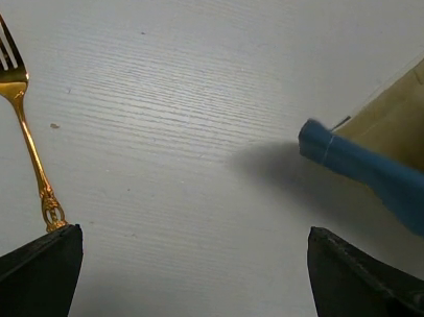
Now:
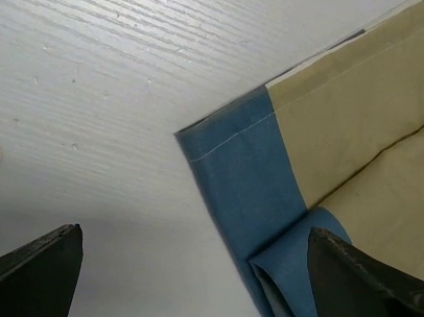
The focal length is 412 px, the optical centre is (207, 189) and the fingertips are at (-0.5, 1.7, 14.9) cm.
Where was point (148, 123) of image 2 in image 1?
[186, 212]
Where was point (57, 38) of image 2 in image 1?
[115, 162]
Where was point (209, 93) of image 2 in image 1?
[228, 182]
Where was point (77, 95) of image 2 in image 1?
[132, 199]
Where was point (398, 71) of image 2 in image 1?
[388, 141]
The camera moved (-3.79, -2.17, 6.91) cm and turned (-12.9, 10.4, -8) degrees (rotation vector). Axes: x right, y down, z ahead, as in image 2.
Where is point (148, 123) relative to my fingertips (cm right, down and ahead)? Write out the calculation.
In image 1: (186, 212)
Lens distortion: small
Without the rotation = (186, 212) rotated by (12.9, -10.4, 8) degrees = (112, 109)
Shift in x = 112 − 148 = -36 px
Pixels from centre = 112 − 207 = -95 px
Depth = (focal length × move right − pixels from centre × move ahead) ÷ shift = (412 × (-3.79) − (-95) × 6.91) ÷ (-36) = (-1561.48 − (-656.45)) ÷ (-36) = -905.03 ÷ (-36) = 25.1 cm
Right of the camera = (x − centre x) × depth ÷ focal length = (148 − 207) × 25.1 ÷ 412 = -3.6 cm
Down from the camera = (y − centre y) × depth ÷ focal length = (123 − 189) × 25.1 ÷ 412 = -4.0 cm
Offset = (right, down, depth) − fingertips = (-3.6, -4.0, 25.1) − (-0.5, 1.7, 14.9) = (-3.1, -5.7, 10.2) cm
Between the fingers? no
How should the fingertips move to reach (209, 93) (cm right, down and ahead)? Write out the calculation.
In image 1: (228, 182)
Lens distortion: small
Without the rotation = (228, 182) rotated by (12.9, -10.4, 8) degrees = (160, 85)
Shift in x = 160 − 209 = -49 px
Pixels from centre = 160 − 207 = -47 px
Depth = (focal length × move right − pixels from centre × move ahead) ÷ shift = (412 × (-3.79) − (-47) × 6.91) ÷ (-49) = (-1561.48 − (-324.77)) ÷ (-49) = -1236.71 ÷ (-49) = 25.2 cm
Right of the camera = (x − centre x) × depth ÷ focal length = (209 − 207) × 25.2 ÷ 412 = 0.1 cm
Down from the camera = (y − centre y) × depth ÷ focal length = (93 − 189) × 25.2 ÷ 412 = -5.9 cm
Offset = (right, down, depth) − fingertips = (0.1, -5.9, 25.2) − (-0.5, 1.7, 14.9) = (0.6, -7.6, 10.3) cm
Between the fingers? no
